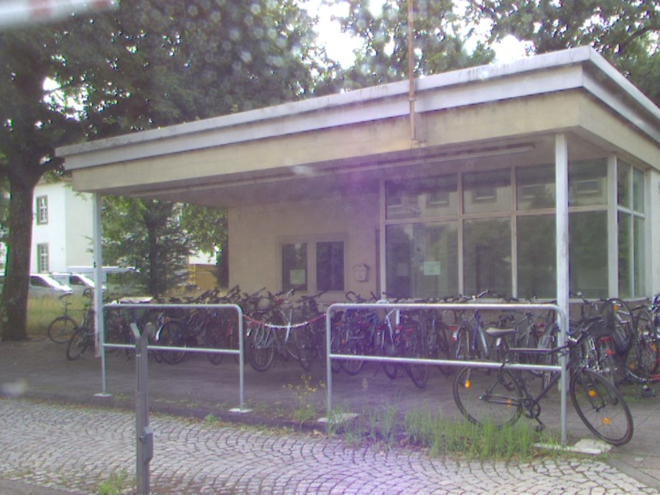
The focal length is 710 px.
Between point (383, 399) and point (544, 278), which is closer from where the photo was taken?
point (383, 399)

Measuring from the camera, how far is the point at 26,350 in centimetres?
1524

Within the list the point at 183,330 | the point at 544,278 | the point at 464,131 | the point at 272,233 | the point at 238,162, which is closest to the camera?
the point at 464,131

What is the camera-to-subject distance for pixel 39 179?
17.8m

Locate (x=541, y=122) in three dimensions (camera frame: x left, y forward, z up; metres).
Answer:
(-2.48, 8.23, 1.41)

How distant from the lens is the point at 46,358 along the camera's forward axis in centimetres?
1368

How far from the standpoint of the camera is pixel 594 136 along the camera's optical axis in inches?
338

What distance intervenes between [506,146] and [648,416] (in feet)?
12.4

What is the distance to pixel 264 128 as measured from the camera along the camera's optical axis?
1068 cm

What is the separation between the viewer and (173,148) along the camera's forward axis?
11.9m

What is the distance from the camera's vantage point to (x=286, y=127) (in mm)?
10428

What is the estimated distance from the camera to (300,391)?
29.4ft

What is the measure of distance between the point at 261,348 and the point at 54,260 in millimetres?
51460

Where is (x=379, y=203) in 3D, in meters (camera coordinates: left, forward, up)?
(-1.01, 14.30, 0.85)

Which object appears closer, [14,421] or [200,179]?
[14,421]

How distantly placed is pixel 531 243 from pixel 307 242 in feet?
15.7

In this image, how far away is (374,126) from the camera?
31.5ft

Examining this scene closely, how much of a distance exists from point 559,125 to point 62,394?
717 centimetres

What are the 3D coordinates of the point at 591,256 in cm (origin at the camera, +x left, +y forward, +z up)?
(-529, 1402, -18)

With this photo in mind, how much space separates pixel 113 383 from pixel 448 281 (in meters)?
6.34

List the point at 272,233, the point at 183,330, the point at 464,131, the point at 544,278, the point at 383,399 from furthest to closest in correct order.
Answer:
1. the point at 272,233
2. the point at 544,278
3. the point at 183,330
4. the point at 464,131
5. the point at 383,399

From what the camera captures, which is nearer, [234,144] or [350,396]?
[350,396]

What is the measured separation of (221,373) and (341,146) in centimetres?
379
